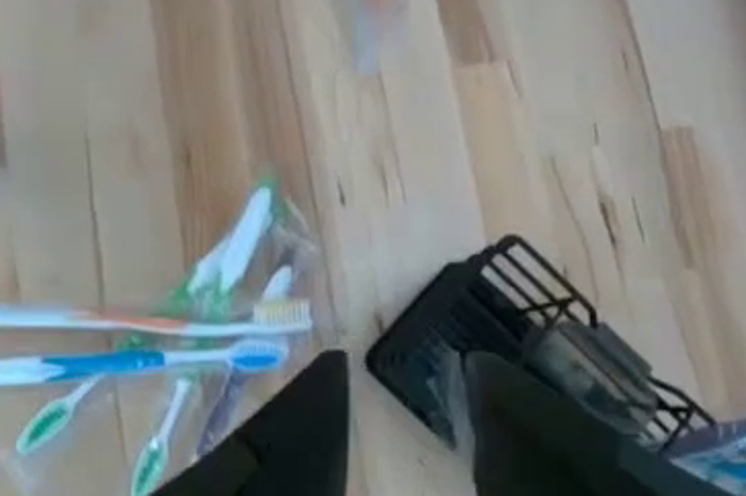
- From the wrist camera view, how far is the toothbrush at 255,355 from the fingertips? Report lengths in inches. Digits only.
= 9.3
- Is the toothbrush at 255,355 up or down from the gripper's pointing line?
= down
